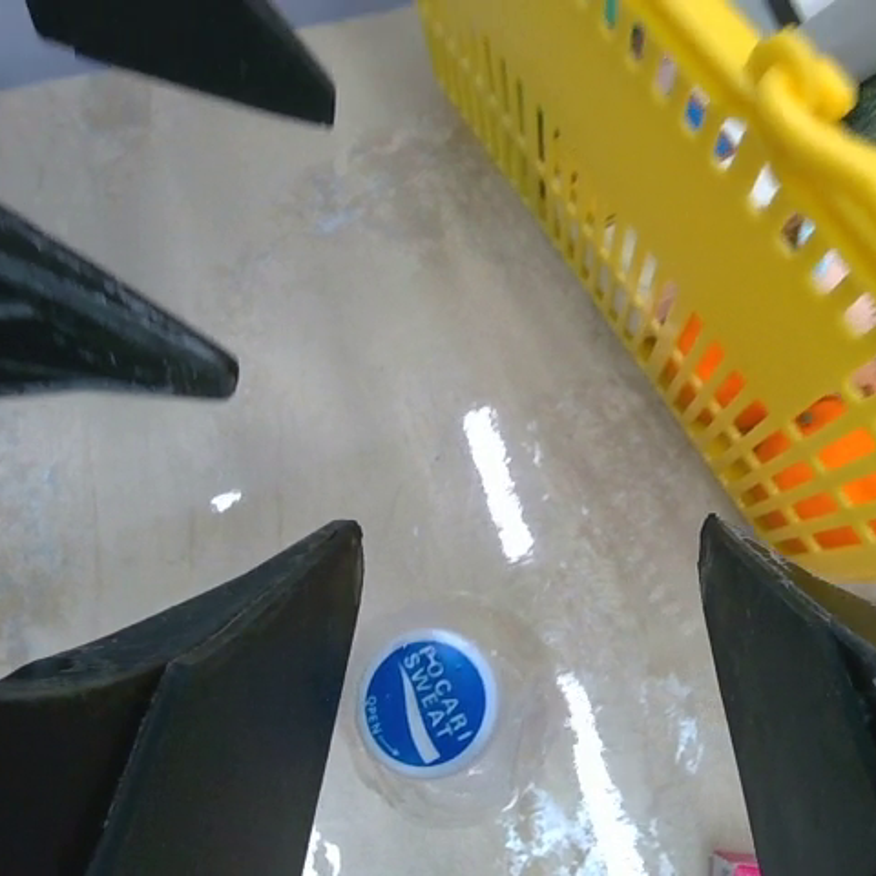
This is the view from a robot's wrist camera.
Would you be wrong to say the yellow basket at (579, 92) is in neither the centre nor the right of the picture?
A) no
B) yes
B) yes
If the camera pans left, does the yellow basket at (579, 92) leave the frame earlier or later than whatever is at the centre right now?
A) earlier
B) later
A) earlier
